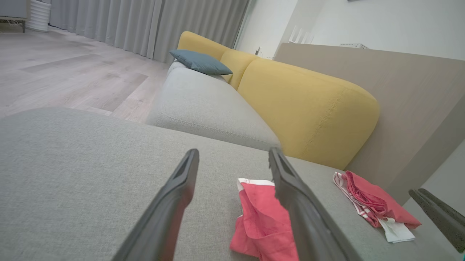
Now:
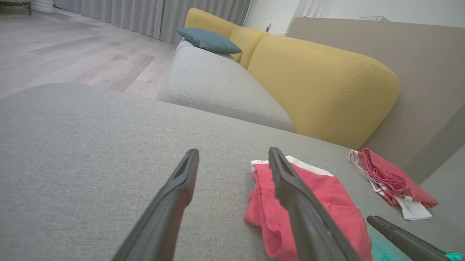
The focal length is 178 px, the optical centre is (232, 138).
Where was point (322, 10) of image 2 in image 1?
[306, 37]
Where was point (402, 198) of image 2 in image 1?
[385, 220]
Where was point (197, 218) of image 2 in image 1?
[179, 252]
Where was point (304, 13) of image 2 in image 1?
[290, 39]
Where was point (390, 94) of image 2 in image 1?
[371, 116]
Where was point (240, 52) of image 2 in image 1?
[231, 73]
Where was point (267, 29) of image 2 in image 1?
[256, 52]
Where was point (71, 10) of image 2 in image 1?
[65, 28]
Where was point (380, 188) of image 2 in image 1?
[363, 211]
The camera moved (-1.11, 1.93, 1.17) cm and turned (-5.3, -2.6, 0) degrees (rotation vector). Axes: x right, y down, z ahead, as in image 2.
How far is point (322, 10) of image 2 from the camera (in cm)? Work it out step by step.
Same point in image 1: (306, 37)
Lens distortion: too large to triangulate
Estimated depth ≈ 161.6 cm
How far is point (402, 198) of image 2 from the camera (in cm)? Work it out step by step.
Same point in image 1: (385, 220)
Lens distortion: too large to triangulate
Estimated depth ≈ 37.9 cm
